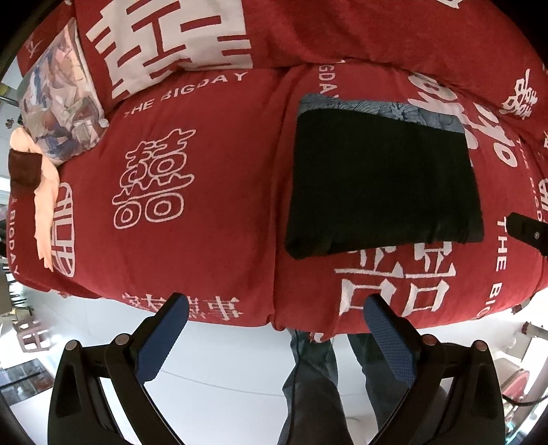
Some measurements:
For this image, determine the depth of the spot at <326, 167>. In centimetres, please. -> 21.7 centimetres
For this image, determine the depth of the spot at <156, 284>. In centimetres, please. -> 31.4 centimetres
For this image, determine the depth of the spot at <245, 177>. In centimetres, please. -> 30.3 centimetres
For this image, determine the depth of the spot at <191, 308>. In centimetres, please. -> 32.5 centimetres
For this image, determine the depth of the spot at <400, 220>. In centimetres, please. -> 19.9 centimetres
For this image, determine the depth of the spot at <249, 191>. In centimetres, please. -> 30.1 centimetres
